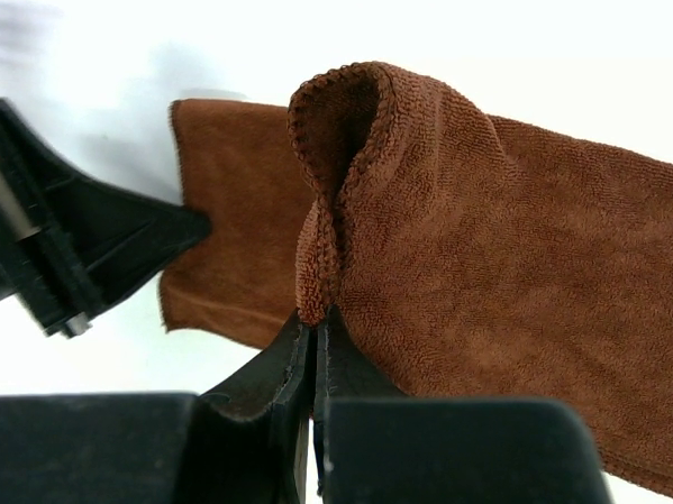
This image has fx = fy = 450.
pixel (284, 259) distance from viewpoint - 25 centimeters
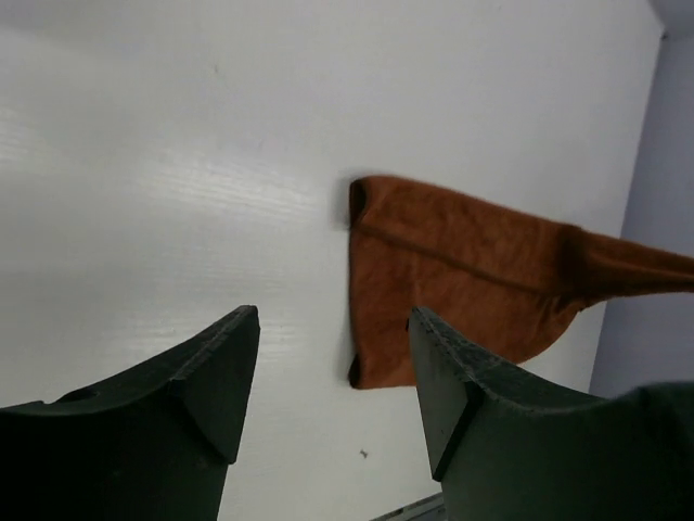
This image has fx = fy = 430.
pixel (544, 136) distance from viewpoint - 50 centimeters
